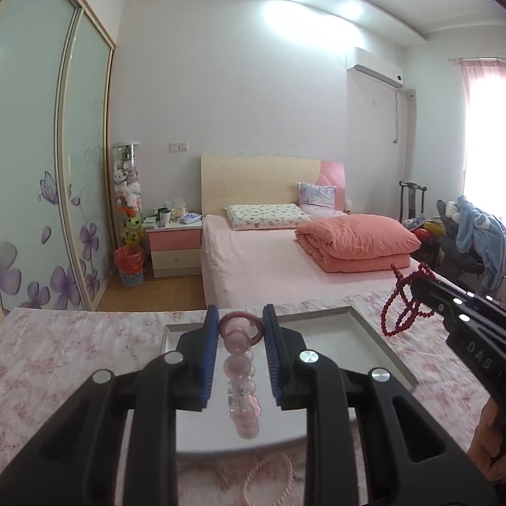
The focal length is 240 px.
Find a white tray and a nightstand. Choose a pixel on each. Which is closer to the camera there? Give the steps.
White tray: pixel (338, 332), depth ≈ 37.8 cm
Nightstand: pixel (174, 245), depth ≈ 192.4 cm
Comparison: 37.8 < 192.4
Closer: white tray
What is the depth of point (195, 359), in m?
0.08
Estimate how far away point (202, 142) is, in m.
1.99
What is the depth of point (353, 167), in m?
2.37
